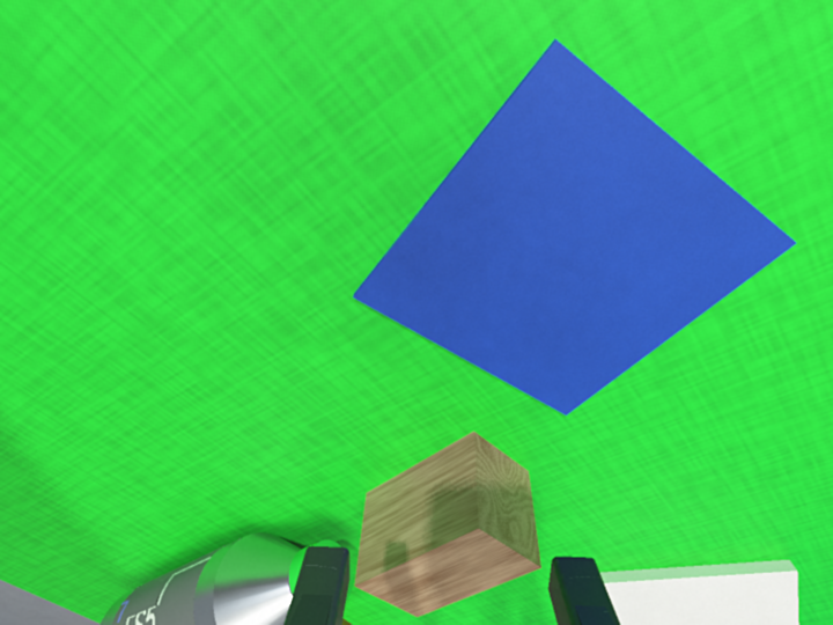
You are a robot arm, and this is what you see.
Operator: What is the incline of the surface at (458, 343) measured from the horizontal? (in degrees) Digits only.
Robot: 0
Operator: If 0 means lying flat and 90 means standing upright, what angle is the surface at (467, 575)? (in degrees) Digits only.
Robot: 0
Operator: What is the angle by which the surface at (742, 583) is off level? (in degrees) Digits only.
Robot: 23
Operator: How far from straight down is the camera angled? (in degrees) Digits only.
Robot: 39
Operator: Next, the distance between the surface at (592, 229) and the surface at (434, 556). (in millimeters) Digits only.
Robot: 142
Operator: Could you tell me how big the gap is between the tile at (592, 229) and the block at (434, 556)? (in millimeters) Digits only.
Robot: 34
